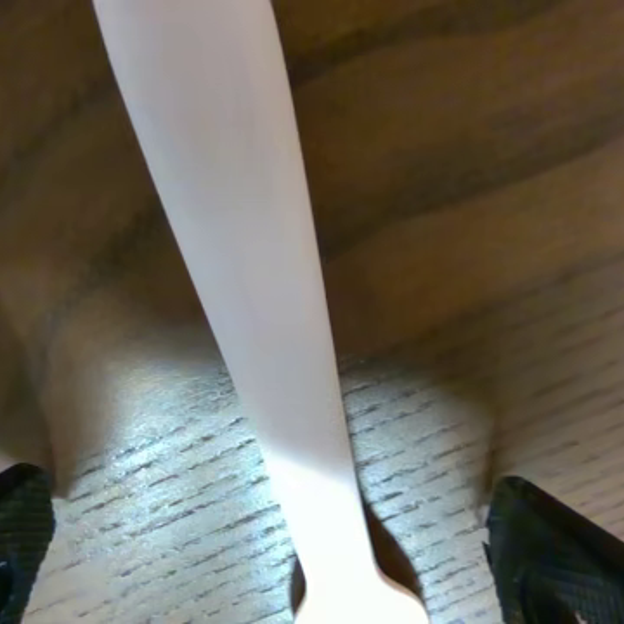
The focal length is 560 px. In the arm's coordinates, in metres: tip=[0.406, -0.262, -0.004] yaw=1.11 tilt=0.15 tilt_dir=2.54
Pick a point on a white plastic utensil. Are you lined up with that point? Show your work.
White plastic utensil: at (195, 49)
Where the gripper would land: (263, 495)
Offset right in the image ≈ -0.010 m
Offset up in the image ≈ 0.072 m
Image right, in the arm's axes = (cos(yaw), sin(yaw)) = (cos(1.11), sin(1.11)) = (0.445, 0.896)
Image up, in the arm's axes = (-sin(yaw), cos(yaw)) = (-0.896, 0.445)
Move = offset right * image right + offset up * image up = -0.010 * (0.445, 0.896) + 0.072 * (-0.896, 0.445) = (-0.069, 0.023) m
New position = tip + move = (0.406, -0.262) + (-0.069, 0.023) = (0.337, -0.239) m
Length of the move = sqrt((-0.069)^2 + 0.023^2) = 0.073 m
Lined up (within 0.02 m)? 0.073 >= 0.02, so no
